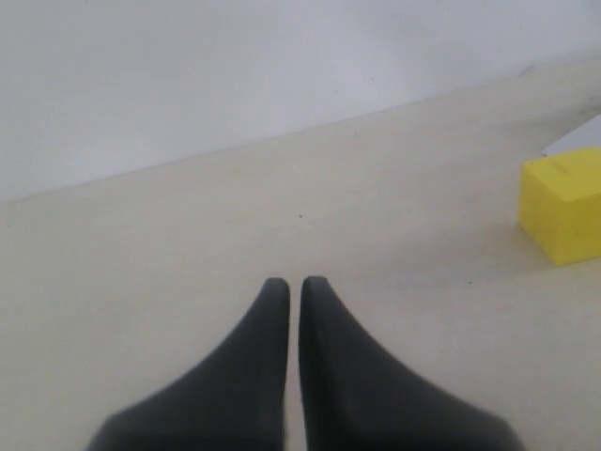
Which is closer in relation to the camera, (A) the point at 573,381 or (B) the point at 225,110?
(A) the point at 573,381

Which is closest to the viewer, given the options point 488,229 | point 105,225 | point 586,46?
point 488,229

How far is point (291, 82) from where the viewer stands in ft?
2.177

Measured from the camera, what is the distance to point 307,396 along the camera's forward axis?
0.097 meters

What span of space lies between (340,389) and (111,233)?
55.8 cm

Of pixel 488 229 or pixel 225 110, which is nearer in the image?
pixel 488 229

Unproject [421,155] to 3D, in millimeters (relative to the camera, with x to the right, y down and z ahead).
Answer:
(147, -59, 556)

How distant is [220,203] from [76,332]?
0.215 metres

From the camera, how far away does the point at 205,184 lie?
0.624 metres

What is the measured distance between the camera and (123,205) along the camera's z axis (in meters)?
0.630

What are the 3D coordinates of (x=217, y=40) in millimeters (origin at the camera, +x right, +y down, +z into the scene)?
(-109, -219, 621)

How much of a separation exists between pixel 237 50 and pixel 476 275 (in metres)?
0.436

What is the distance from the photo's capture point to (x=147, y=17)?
0.593 meters

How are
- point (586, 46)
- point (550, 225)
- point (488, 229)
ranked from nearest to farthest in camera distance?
point (550, 225)
point (488, 229)
point (586, 46)

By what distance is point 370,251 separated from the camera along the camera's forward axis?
0.425 meters

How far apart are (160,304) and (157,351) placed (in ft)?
0.194

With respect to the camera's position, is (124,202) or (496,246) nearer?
(496,246)

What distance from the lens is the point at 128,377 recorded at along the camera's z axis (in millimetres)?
364

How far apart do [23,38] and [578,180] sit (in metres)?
0.635

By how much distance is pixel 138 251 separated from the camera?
1.704 ft

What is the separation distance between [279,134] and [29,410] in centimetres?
47.0

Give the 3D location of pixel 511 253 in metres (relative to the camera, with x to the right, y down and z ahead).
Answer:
(0.174, 0.040, 0.381)

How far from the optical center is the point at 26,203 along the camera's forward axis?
714 millimetres
